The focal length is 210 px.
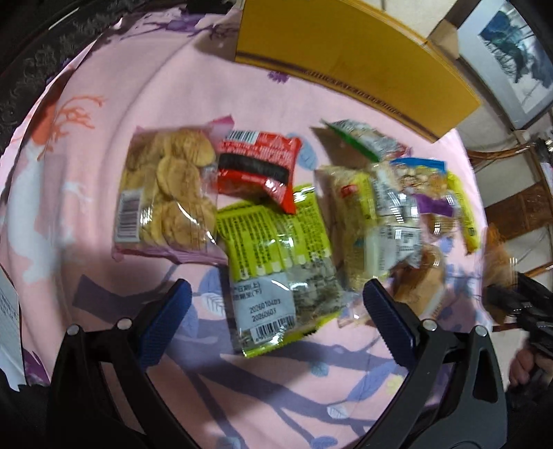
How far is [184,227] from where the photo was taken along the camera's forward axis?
109mm

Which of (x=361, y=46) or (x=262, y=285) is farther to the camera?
(x=361, y=46)

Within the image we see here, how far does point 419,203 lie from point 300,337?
6.23 inches

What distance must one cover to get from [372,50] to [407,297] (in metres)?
0.246

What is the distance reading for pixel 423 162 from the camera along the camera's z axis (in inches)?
7.44

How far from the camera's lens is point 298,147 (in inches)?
6.34

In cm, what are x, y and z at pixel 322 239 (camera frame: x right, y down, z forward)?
(3.2, 1.3, 14.4)

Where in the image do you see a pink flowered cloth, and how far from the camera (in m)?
(104, 138), 0.137 m

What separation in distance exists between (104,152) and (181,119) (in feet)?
0.257

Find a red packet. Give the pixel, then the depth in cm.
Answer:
[259,166], 13.6 cm

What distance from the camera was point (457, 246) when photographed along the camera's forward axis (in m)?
0.205

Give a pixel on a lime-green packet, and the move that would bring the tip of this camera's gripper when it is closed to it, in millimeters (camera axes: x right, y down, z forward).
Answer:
(276, 248), offset (1, -17, -1)

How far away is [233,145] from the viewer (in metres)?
0.139

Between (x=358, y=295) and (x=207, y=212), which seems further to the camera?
(x=358, y=295)

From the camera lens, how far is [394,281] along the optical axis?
162mm

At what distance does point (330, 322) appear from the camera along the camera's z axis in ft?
0.458

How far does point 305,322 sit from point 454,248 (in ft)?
0.751

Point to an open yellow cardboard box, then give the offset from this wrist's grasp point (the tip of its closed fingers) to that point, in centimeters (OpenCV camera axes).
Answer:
(346, 45), offset (7.6, -22.3, 3.1)

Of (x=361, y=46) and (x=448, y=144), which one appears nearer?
(x=361, y=46)

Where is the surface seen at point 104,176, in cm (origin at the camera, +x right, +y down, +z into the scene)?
(-13.8, -3.5, 12.8)

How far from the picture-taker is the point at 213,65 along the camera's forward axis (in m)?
0.198
